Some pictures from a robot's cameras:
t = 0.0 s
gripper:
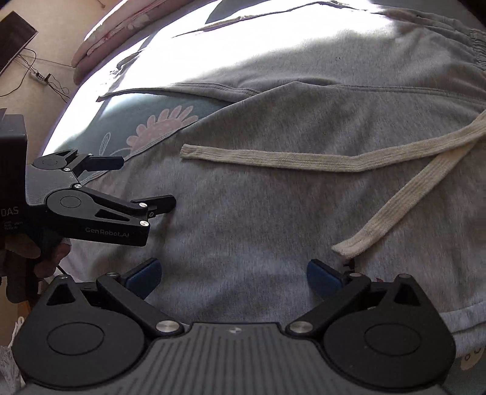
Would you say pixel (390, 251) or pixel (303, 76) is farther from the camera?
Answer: pixel (303, 76)
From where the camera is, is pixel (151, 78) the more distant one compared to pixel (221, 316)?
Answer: yes
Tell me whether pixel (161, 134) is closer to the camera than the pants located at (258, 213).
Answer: no
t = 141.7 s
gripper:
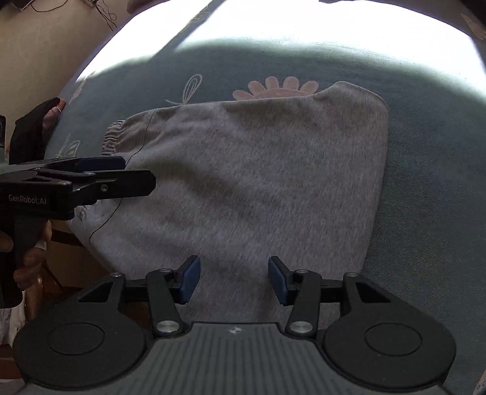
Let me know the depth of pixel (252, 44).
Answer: around 0.298 m
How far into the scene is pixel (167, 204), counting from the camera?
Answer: around 0.224 m
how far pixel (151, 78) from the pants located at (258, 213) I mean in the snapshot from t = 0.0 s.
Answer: around 0.376 m
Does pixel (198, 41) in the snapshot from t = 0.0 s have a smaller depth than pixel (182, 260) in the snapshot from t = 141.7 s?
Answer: no
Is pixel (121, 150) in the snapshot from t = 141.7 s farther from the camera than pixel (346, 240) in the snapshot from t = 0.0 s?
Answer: yes
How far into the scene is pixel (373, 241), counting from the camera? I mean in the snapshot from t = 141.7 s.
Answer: around 0.169 m
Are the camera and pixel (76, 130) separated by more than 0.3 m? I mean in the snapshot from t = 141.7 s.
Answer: yes
